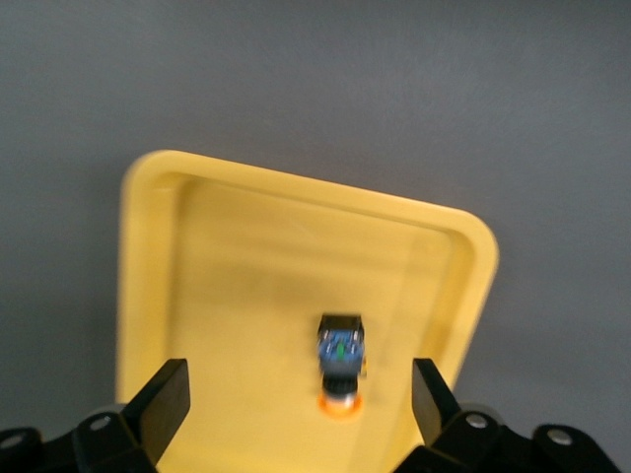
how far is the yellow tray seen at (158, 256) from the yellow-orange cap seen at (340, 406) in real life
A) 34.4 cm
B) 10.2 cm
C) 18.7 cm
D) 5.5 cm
C
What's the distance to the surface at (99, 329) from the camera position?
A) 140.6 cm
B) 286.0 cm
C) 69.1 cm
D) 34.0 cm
D
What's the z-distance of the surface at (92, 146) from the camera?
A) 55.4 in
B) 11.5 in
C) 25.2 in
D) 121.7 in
B
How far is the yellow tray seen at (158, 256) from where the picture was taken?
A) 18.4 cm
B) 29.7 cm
B
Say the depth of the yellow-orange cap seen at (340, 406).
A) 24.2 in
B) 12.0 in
B
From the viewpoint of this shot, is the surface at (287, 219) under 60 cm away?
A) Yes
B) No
A
